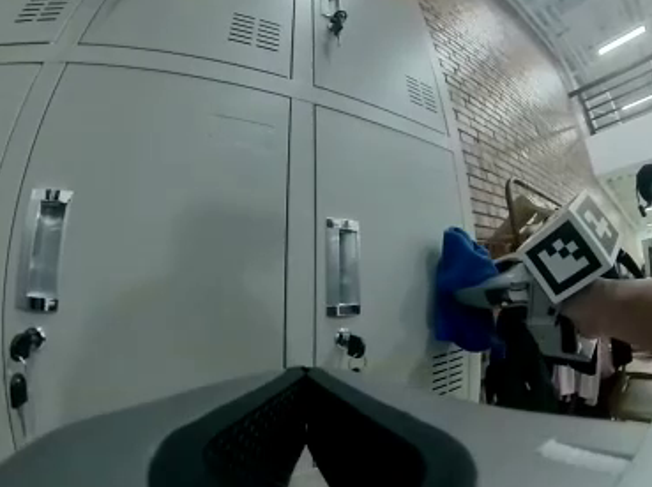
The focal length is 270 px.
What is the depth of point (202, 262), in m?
0.230
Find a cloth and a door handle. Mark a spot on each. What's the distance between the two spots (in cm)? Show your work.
Cloth: at (453, 265), depth ≈ 31.2 cm
Door handle: at (343, 267), depth ≈ 28.7 cm
Offset in the image plane ≈ 14.4 cm
Depth offset = 31.2 - 28.7 = 2.5 cm
Total distance = sqrt(offset in the image plane^2 + depth offset^2) = sqrt(14.4^2 + 2.5^2) = 14.6 cm
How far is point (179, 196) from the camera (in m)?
0.231
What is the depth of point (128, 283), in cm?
20.1
